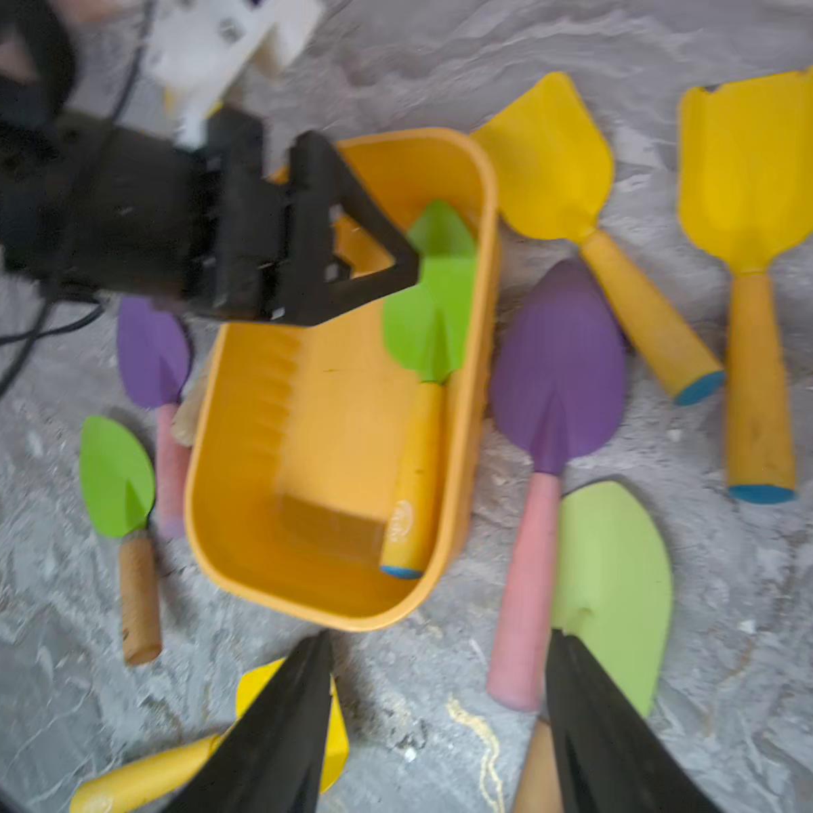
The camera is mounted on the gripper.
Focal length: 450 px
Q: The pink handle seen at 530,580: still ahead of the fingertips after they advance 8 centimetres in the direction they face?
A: Yes.
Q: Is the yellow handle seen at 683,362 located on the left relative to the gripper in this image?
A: No.
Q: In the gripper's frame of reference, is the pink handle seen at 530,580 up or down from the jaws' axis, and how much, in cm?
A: Down: 8.5 centimetres.
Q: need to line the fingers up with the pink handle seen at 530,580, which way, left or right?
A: Right.
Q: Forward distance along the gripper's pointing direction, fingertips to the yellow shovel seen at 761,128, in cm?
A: Around 21.0 centimetres.
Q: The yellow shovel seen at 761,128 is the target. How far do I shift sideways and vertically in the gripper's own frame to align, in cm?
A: Right: 16.4 centimetres, up: 10.1 centimetres.
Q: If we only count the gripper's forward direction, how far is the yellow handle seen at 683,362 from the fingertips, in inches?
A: Around 5.5 inches.
